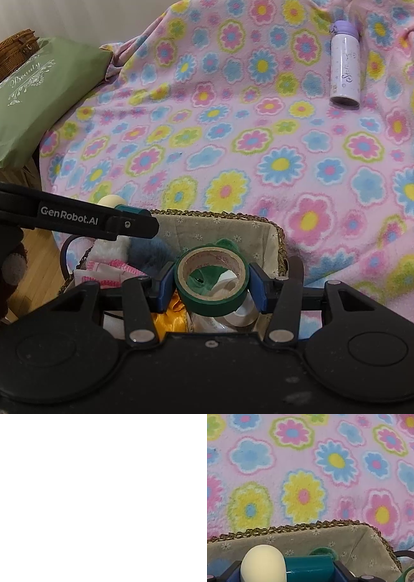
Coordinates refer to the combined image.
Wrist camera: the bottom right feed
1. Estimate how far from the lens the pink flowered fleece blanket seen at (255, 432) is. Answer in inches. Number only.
12.6
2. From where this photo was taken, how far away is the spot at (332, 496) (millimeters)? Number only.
286
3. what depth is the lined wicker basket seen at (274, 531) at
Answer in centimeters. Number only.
24.3
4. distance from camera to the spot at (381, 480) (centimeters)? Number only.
33.1
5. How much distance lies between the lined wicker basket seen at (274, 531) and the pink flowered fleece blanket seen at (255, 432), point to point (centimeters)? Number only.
15.7
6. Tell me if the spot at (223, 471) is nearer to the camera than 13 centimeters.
No
